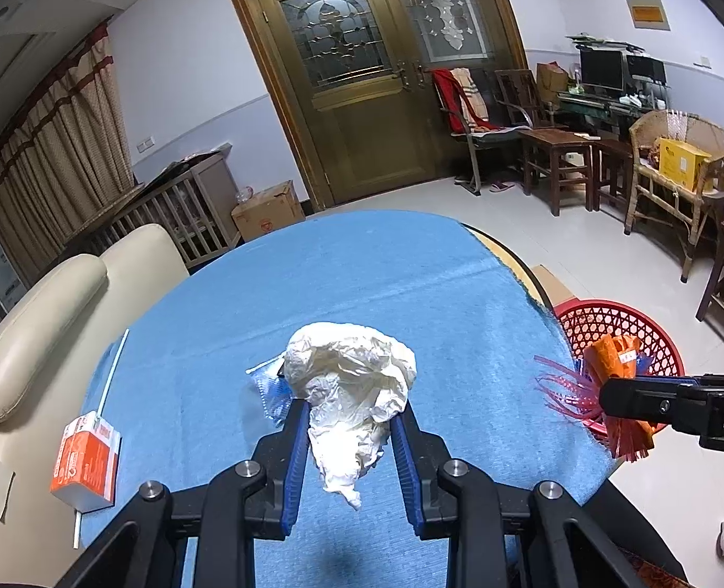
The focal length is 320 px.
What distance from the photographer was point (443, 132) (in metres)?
2.48

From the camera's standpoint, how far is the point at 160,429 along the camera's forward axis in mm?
362

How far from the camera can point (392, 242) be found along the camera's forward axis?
0.60 metres

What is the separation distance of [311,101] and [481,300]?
8.167 ft

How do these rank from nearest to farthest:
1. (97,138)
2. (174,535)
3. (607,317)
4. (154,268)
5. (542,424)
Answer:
1. (174,535)
2. (542,424)
3. (607,317)
4. (154,268)
5. (97,138)

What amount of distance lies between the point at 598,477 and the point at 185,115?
303.3 cm

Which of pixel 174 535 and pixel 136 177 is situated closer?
pixel 174 535

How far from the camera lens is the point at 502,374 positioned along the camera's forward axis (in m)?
0.31

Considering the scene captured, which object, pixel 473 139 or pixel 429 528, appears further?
pixel 473 139

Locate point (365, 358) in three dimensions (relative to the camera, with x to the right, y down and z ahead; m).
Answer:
(0.001, 0.021, 0.106)

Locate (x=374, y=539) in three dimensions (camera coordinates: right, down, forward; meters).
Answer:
(0.013, 0.198, 0.207)

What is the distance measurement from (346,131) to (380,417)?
2.73m

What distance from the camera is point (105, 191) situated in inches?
86.82

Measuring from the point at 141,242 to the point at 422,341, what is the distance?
36.03 inches

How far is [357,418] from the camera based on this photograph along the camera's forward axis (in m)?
0.11

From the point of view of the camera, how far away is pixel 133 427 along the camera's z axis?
0.38m

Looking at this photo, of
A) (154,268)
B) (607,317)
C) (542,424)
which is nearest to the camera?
(542,424)

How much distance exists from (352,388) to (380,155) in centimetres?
277.4

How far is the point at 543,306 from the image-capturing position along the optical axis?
1.148ft

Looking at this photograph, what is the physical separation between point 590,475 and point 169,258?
3.827 feet

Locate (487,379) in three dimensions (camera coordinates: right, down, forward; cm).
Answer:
(13.2, 8.6, 30.8)

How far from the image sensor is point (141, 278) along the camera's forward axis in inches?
30.79

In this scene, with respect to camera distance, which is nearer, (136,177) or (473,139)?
(473,139)
